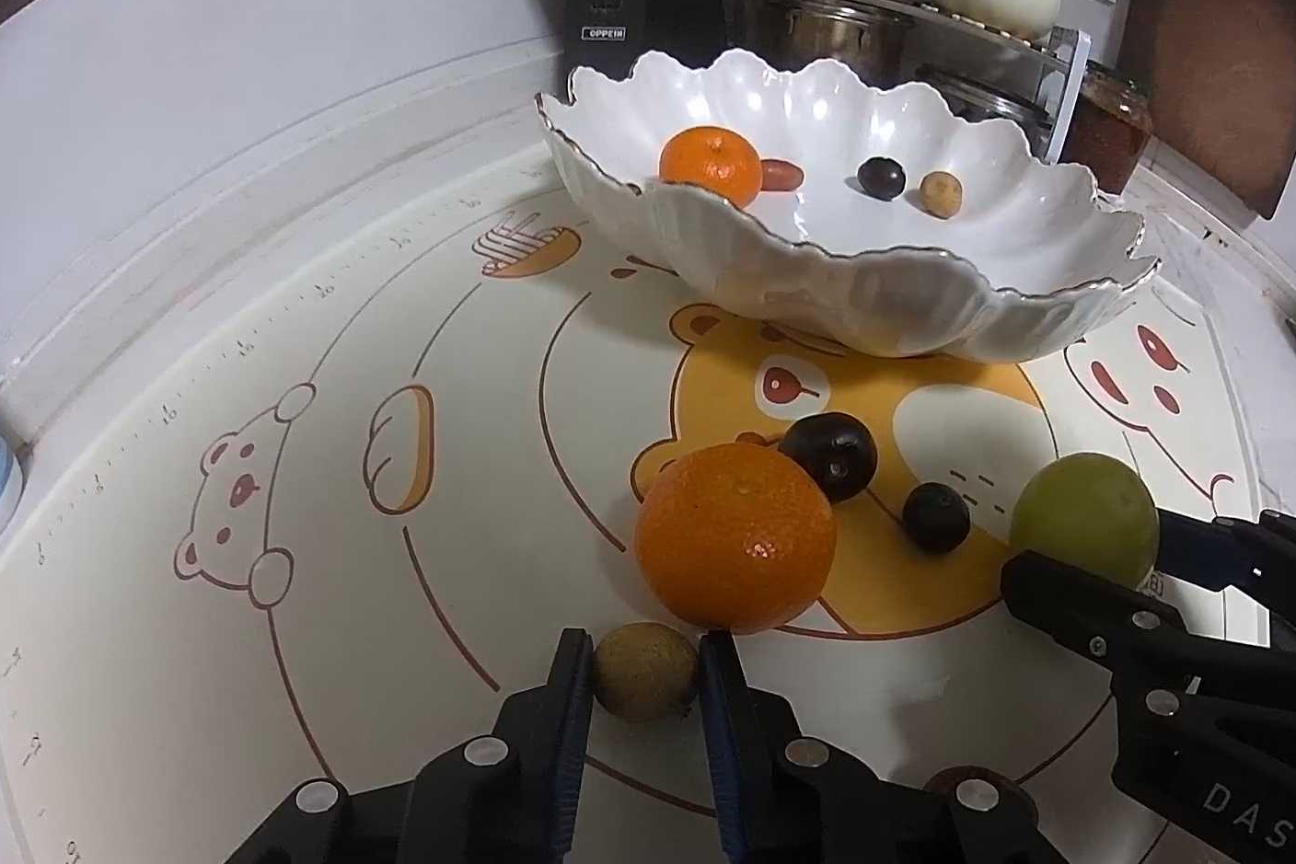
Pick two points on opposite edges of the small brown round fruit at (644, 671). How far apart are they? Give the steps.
Actual span ≈ 2.1 cm
Opposite edges: (644, 622), (644, 722)
Span in pixels = 722 − 622 = 100 px
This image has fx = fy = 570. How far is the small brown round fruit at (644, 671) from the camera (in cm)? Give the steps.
Depth = focal length × actual span ÷ span in pixels = 570 × 2.1 ÷ 100 = 12.0 cm
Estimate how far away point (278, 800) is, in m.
0.108
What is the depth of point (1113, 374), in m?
0.204
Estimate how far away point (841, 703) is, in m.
0.126
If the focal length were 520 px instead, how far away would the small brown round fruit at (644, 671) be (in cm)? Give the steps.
Depth = focal length × actual span ÷ span in pixels = 520 × 2.1 ÷ 100 = 10.9 cm
